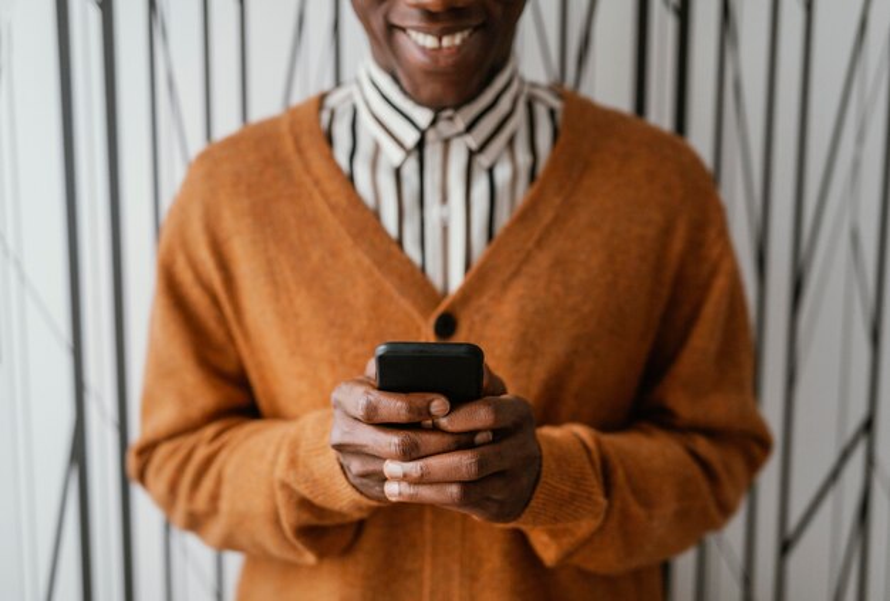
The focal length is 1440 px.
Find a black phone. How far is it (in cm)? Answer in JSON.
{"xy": [431, 368], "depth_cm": 94.8}
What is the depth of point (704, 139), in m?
1.331
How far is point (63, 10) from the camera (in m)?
1.276
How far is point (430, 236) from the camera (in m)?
1.113
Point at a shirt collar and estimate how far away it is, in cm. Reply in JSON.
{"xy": [418, 118], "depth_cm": 111.1}
